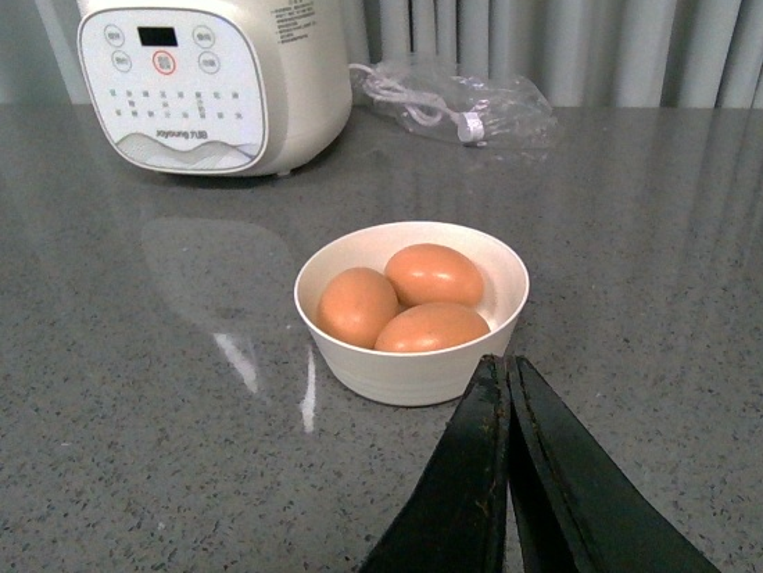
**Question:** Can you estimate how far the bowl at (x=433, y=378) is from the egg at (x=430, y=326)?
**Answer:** ~23 mm.

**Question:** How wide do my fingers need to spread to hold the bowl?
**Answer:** ~111 mm.

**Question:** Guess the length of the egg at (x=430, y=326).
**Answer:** ~51 mm.

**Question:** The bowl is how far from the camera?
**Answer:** ~249 mm.

